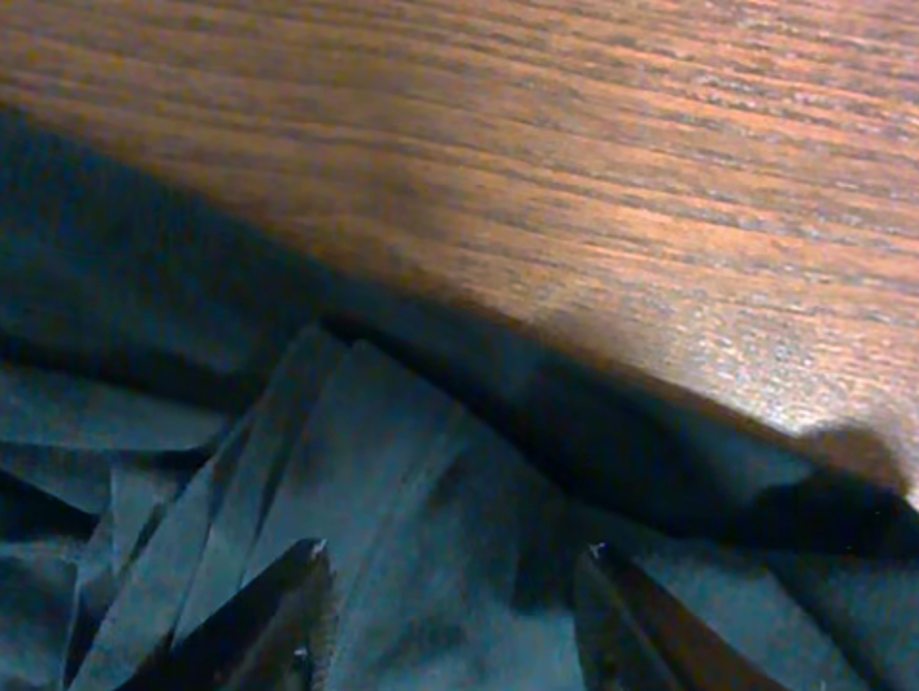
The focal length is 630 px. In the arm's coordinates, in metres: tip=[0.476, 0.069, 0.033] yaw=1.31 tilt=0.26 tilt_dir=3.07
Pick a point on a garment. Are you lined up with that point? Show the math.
Garment: pixel (149, 403)
Going straight down, the gripper lands at: (459, 510)
Error right in the picture ≈ -0.063 m
Error up in the picture ≈ 0.017 m
Picture right, in the arm's axes = (cos(yaw), sin(yaw)) = (cos(1.31), sin(1.31)) = (0.258, 0.966)
Picture up, in the arm's axes = (-sin(yaw), cos(yaw)) = (-0.966, 0.258)
Move = error right × picture right + error up × picture up = -0.063 × (0.258, 0.966) + 0.017 × (-0.966, 0.258) = (-0.033, -0.056) m
Goal = tip + move = (0.476, 0.069) + (-0.033, -0.056) = (0.443, 0.013) m
Length of the move = √((-0.033)² + (-0.056)²) = 0.065 m
Lined up (within 0.02 m)? 0.065 ≥ 0.02, so no
